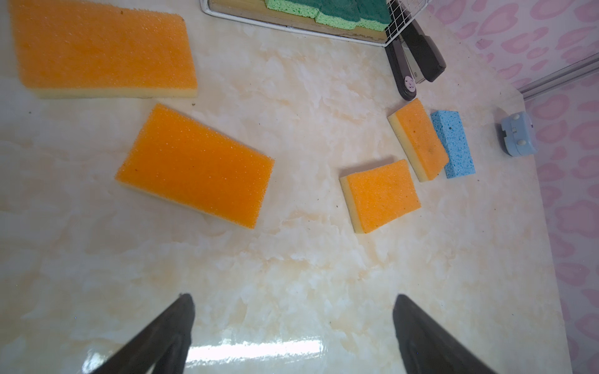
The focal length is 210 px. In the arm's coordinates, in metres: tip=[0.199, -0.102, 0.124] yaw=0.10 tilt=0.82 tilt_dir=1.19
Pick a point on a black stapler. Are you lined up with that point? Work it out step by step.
Black stapler: at (418, 55)
Going straight down, the gripper lands at: (234, 273)
Offset right in the image ≈ 0.262 m
Offset up in the image ≈ 0.298 m
Image right, in the arm's axes = (cos(yaw), sin(yaw)) = (cos(0.10), sin(0.10)) = (0.995, 0.100)
Image up, in the arm's axes = (-sin(yaw), cos(yaw)) = (-0.100, 0.995)
Move = offset right * image right + offset up * image up = 0.262 * (0.995, 0.100) + 0.298 * (-0.100, 0.995) = (0.231, 0.323) m
Target = tip + move = (0.199, -0.102) + (0.231, 0.323) = (0.430, 0.221) m
Distance to move = sqrt(0.231^2 + 0.323^2) = 0.397 m
Lined up (within 0.02 m)? 0.397 >= 0.02, so no
